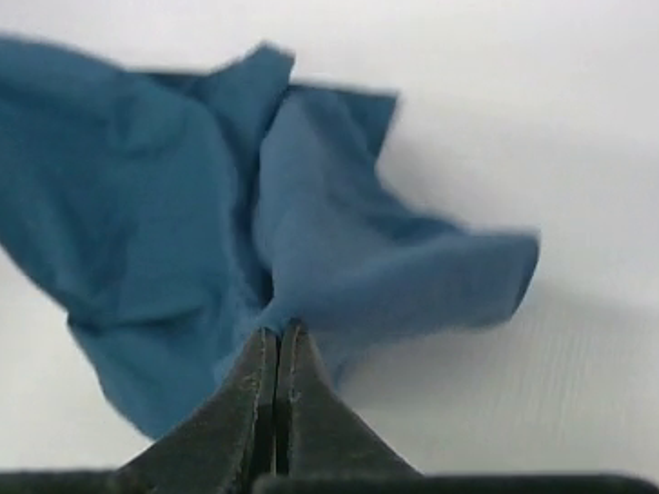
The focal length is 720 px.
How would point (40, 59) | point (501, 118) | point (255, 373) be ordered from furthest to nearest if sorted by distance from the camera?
point (501, 118)
point (40, 59)
point (255, 373)

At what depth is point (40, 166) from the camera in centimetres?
40.0

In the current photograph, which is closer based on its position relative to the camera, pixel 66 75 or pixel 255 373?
pixel 255 373

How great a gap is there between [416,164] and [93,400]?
0.33 meters

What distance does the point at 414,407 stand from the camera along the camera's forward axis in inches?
19.19

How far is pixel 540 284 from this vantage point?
47.3 cm

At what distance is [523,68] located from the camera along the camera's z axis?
515 mm

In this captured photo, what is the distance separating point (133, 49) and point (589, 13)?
413 mm

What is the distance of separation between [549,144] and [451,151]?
69 millimetres

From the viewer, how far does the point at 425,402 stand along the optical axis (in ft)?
1.59

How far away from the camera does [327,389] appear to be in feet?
0.36

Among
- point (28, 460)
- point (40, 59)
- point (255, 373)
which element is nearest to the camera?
point (255, 373)

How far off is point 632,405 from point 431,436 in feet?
0.42

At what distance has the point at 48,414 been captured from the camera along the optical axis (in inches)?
24.24

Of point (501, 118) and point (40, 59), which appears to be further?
point (501, 118)

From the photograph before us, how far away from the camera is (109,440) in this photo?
58.2 cm

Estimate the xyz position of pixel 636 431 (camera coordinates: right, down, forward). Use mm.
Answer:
(184, 111, 430)

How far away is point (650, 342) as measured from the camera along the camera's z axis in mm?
438

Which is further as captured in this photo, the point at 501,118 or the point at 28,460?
the point at 28,460

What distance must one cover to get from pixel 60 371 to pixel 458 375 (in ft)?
1.16

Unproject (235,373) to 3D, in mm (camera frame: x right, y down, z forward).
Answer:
(-16, 21, 118)

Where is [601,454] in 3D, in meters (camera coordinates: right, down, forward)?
(0.166, 0.127, 0.435)

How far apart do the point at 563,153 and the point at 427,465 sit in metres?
0.23
